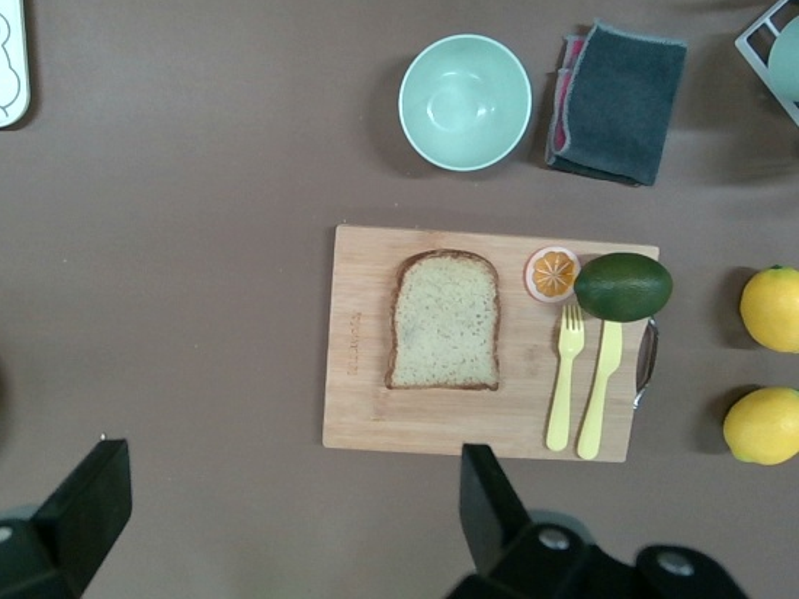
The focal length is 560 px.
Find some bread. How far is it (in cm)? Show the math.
Pixel: (445, 301)
Edge pixels: (442, 387), (445, 250)
Apparent span = sqrt((445 - 442)^2 + (387 - 250)^2) = 137 px
Physical span: about 14.5 cm
Distance = focal length * physical span / apparent span = 560 * 14.5 / 137 = 59.3 cm
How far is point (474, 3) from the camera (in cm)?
54.6
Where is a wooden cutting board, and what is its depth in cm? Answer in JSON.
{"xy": [368, 416], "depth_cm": 59.7}
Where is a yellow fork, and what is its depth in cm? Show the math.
Pixel: (571, 340)
Edge pixels: (557, 449), (575, 306)
Apparent span = sqrt((575 - 557)^2 + (449 - 306)^2) = 144 px
Physical span: about 15.6 cm
Distance = focal length * physical span / apparent span = 560 * 15.6 / 144 = 60.7 cm
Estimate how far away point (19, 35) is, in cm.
54.5
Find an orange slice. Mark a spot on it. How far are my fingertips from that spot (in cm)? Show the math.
Where the fingertips would meet: at (300, 457), depth: about 16.4 cm
Orange slice: at (552, 271), depth: about 56.6 cm
Forward = object depth - fingertip depth = 56.6 - 16.4 = 40.2 cm
Right of the fingertips: about 22.8 cm
Down from the fingertips: about -4.1 cm
Total distance = sqrt(forward^2 + right^2 + down^2) = sqrt(40.2^2 + 22.8^2 + (-4.1)^2) = 46.4 cm
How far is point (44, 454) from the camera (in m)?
0.616
